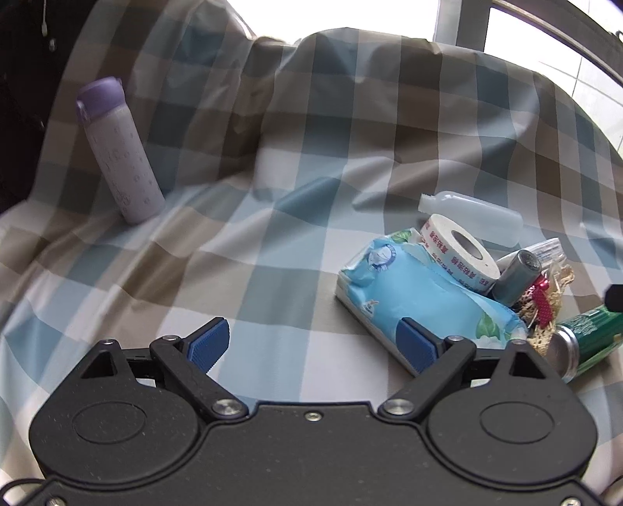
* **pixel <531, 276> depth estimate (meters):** 0.19
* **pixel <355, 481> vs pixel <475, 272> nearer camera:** pixel <355, 481>
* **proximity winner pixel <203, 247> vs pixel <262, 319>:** pixel <262, 319>
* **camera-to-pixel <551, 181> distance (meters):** 0.34
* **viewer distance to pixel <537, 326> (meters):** 0.19
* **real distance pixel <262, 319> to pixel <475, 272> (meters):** 0.18
